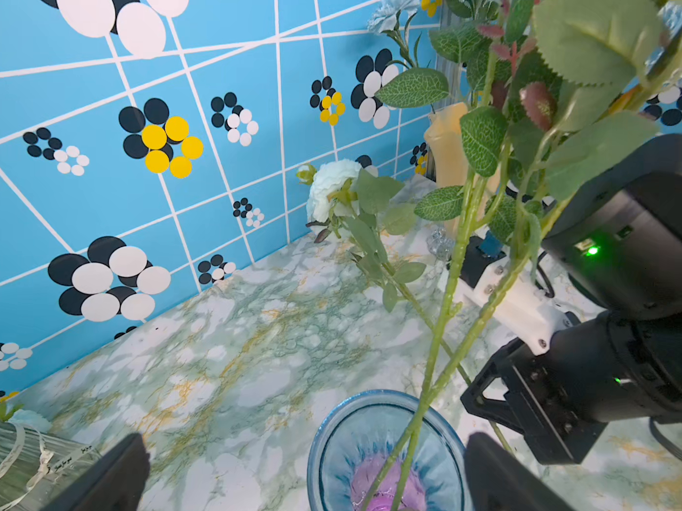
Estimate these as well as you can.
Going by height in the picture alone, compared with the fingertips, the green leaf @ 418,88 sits higher.
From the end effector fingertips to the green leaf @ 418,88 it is 7 inches.
